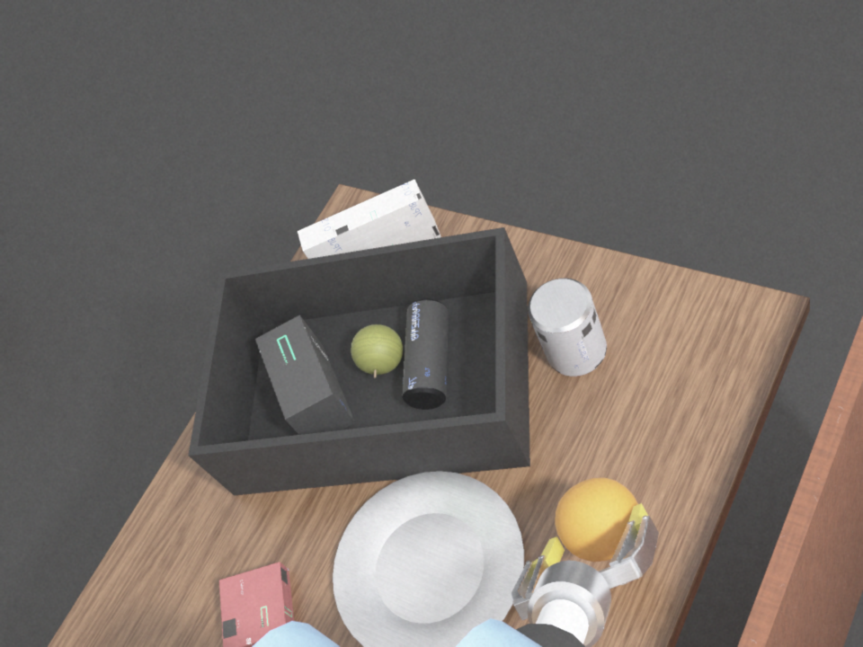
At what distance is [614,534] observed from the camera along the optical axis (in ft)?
3.322

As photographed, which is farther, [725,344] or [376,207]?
[376,207]

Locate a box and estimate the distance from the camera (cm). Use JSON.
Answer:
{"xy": [372, 224], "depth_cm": 139.8}

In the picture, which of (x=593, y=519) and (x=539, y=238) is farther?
(x=539, y=238)

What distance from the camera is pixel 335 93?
264.4 centimetres

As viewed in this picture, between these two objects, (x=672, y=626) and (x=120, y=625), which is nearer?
(x=672, y=626)

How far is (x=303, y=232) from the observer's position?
1.416 metres

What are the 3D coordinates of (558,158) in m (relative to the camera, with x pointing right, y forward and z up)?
(0.277, 2.316, 0.359)

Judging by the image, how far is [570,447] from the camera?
4.044 ft

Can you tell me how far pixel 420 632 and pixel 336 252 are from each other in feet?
1.692

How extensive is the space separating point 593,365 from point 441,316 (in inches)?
7.91

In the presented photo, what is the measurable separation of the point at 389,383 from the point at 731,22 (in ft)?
4.773

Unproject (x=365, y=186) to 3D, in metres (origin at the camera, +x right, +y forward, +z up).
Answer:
(-0.152, 2.447, 0.315)

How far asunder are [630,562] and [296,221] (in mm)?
1684

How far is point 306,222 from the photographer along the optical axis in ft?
8.018

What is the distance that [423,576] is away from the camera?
119.9cm

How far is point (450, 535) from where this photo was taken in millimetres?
1216

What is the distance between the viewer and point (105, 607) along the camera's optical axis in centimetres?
130.9
